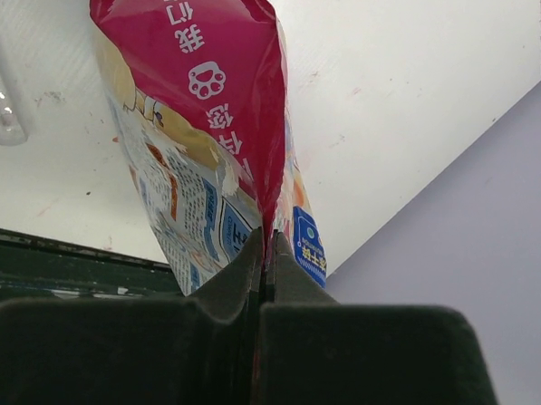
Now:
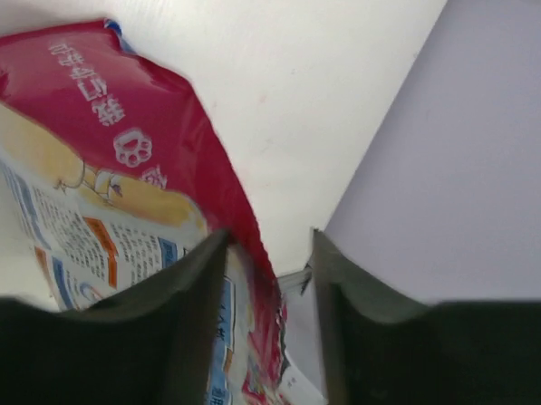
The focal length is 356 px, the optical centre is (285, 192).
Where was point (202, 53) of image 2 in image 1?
[328, 17]
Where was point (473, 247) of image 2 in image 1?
[500, 328]
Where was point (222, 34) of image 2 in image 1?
[351, 8]
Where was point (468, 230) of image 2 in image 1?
[499, 308]
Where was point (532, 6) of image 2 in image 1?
out of view
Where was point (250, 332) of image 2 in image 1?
moved
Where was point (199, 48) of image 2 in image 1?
[328, 11]
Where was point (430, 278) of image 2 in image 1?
hidden
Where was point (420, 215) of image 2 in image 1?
[451, 277]
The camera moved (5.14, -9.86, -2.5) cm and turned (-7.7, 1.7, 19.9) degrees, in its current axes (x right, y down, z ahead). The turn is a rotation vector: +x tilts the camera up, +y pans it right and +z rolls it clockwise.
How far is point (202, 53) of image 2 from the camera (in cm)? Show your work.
Match in image 1: (328, 17)
Lens distortion: small
Corrected for the turn = (328, 17) rotated by (7.7, -1.7, -19.9) degrees = (245, -49)
Parallax in y = -49 - 53 = -102 px
Pixels from centre = -49 - 192 = -241 px
Depth = (focal length × move down - pixels from centre × move ahead) / parallax = (356 × (-9.86) - (-241) × (-2.5)) / (-102) = (-3510.16 - 602.5) / (-102) = -4112.66 / (-102) = 40.3 cm
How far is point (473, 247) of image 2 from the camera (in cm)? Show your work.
Match in image 1: (500, 328)
Lens distortion: small
Corrected for the turn = (500, 328) rotated by (7.7, -1.7, -19.9) degrees = (504, 200)
Parallax in y = 200 - 247 = -47 px
Pixels from centre = 200 - 192 = 8 px
Depth = (focal length × move down - pixels from centre × move ahead) / parallax = (356 × (-9.86) - 8 × (-2.5)) / (-47) = (-3510.16 - (-20)) / (-47) = -3490.16 / (-47) = 74.3 cm
